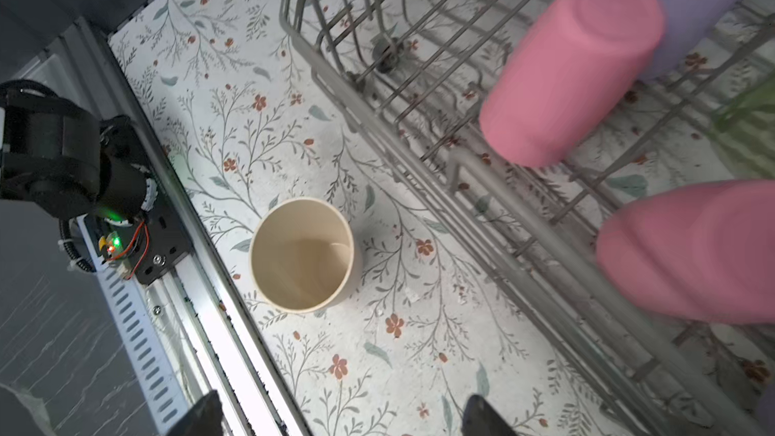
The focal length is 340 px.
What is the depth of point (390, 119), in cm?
35.8
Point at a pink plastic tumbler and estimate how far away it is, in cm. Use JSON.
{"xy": [582, 53], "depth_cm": 19.0}
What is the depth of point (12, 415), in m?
0.381
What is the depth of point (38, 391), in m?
0.382
